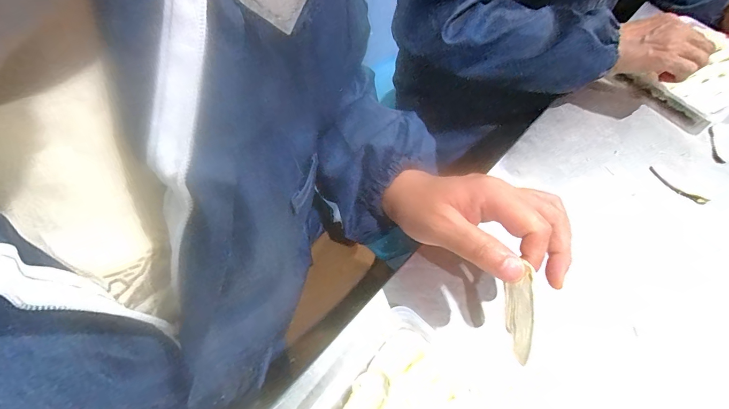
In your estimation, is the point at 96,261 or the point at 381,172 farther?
the point at 381,172

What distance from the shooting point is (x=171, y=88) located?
5.81 inches

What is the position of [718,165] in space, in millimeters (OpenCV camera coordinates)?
(432, -48, 434)

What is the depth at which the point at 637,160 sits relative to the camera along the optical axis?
0.407 m

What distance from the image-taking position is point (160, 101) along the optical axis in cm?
14.7

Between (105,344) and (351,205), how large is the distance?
0.640 feet

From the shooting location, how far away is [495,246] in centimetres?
24.7

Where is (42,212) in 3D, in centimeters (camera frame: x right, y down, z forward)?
(-12.0, 0.3, 14.1)

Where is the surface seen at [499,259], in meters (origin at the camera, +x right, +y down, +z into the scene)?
(0.091, 0.037, 0.243)

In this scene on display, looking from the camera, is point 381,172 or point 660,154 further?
point 660,154

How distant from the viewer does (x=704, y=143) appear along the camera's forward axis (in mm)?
450

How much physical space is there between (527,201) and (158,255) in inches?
9.07

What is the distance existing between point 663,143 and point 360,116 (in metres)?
0.367

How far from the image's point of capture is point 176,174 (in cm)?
14.9

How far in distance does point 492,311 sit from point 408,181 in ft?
0.421

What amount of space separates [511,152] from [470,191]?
0.564 ft

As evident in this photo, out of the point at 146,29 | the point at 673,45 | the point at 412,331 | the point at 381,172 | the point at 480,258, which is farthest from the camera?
the point at 673,45

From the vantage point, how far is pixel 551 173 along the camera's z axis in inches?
15.89

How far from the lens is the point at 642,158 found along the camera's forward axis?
41.0cm

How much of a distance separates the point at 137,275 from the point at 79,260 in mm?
24

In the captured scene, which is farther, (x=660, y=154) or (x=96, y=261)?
(x=660, y=154)

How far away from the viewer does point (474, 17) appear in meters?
0.423

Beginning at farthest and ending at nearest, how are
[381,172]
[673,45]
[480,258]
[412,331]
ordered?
[673,45] → [381,172] → [412,331] → [480,258]
